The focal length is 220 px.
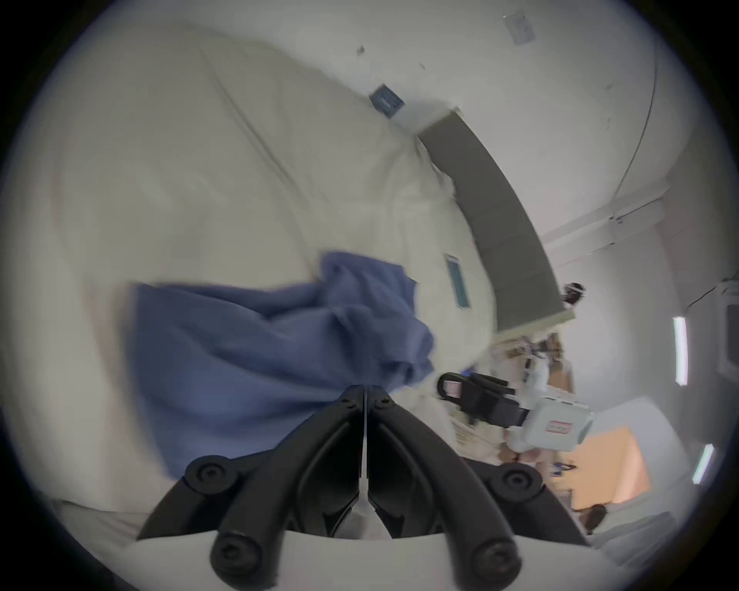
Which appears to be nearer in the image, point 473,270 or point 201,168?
point 201,168

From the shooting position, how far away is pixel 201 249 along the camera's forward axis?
0.570 ft

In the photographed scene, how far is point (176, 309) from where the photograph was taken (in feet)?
0.461

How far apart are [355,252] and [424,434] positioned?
0.991 ft

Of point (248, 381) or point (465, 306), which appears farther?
point (465, 306)

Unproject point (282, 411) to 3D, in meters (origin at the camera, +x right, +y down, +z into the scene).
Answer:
(-0.086, 0.113, 0.183)

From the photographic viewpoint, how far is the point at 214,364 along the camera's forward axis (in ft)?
0.505

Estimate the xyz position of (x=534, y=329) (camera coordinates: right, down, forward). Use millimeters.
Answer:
(639, 131, 690)

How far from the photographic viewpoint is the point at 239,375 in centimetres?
16.7

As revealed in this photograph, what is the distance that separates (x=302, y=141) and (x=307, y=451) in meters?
0.449

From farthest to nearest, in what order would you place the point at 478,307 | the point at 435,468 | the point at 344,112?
the point at 478,307, the point at 344,112, the point at 435,468

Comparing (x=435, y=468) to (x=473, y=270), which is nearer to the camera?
(x=435, y=468)

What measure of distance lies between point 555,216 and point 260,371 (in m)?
3.753

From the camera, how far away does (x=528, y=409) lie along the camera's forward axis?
191 millimetres

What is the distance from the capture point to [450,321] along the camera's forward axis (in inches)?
20.61

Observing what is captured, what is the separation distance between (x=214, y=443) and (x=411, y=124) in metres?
1.496

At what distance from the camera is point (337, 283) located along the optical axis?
264mm

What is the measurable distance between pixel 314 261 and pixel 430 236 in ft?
1.378

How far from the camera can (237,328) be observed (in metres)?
0.179

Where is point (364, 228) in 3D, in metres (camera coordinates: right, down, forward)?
(-0.010, -0.121, 0.378)

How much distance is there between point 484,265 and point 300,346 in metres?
0.822

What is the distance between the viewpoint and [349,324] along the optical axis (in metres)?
0.253

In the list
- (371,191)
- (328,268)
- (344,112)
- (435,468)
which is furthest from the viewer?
(344,112)
